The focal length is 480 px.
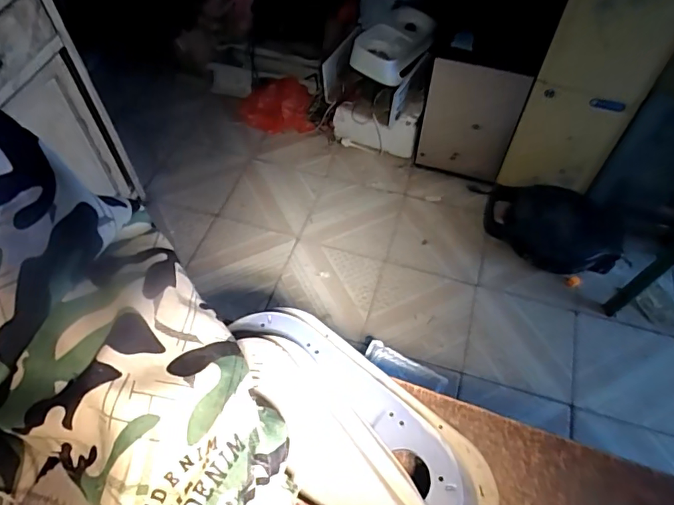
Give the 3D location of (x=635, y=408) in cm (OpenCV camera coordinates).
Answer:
(79.4, 41.7, 129.0)

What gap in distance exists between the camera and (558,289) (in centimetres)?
144.8

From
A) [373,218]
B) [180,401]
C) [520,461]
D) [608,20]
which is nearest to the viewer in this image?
[180,401]

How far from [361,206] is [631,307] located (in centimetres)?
86.3

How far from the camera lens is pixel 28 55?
1.016 metres

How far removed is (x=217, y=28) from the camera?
154.1cm

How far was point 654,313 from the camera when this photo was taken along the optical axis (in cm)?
143.8

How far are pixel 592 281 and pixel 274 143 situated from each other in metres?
1.126

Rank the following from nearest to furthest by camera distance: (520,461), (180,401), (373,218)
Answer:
(180,401) < (520,461) < (373,218)

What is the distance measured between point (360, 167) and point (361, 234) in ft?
0.824

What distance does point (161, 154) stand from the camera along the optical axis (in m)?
1.795

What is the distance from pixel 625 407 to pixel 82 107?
5.315ft

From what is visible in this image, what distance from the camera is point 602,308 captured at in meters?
1.434

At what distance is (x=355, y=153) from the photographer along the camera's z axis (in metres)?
1.661

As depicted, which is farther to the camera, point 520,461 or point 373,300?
point 373,300

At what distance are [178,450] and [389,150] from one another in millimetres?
1481

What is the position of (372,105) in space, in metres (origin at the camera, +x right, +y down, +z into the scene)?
(0.109, -0.452, 1.487)

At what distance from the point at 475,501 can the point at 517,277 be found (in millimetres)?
1136

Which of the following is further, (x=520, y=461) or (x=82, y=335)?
(x=520, y=461)

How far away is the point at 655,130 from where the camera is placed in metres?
1.376

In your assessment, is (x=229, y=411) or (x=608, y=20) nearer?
(x=229, y=411)

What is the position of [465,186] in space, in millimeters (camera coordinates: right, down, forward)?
(431, -221, 1621)

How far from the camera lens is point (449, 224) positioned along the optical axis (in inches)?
61.29
